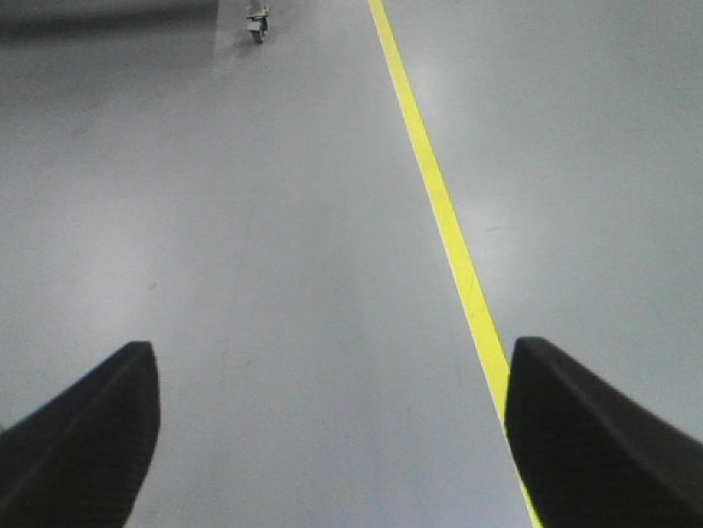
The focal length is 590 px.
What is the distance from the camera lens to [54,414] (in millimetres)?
186

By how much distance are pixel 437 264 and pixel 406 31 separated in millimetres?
1168

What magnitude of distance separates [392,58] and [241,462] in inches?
59.12

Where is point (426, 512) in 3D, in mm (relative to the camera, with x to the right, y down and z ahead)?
(130, 436, 1081)

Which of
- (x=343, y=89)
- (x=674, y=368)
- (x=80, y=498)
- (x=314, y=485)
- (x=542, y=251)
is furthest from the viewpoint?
(x=343, y=89)

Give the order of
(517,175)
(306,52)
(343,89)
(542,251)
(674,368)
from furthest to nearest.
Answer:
1. (306,52)
2. (343,89)
3. (517,175)
4. (542,251)
5. (674,368)

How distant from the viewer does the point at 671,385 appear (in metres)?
1.221

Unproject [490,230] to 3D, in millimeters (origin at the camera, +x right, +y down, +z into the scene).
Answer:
(352, -85, 1521)

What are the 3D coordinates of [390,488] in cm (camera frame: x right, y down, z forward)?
(6.9, 40.7, 111.2)

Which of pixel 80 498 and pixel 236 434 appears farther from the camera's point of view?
pixel 236 434

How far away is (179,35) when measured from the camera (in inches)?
90.48

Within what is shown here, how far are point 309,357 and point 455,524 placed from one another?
0.434 meters

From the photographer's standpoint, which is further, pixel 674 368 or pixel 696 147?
pixel 696 147

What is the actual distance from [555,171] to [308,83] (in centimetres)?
87.7

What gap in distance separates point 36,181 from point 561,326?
4.924 ft

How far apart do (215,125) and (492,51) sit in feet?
3.322

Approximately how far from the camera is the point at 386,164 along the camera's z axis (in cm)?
171.3

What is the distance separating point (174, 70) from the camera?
2.122 meters

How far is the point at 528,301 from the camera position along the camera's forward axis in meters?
1.370

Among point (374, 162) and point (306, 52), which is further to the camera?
point (306, 52)

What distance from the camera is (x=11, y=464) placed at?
0.076 m

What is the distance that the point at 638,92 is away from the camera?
189.2 cm

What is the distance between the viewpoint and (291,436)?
118.5 cm
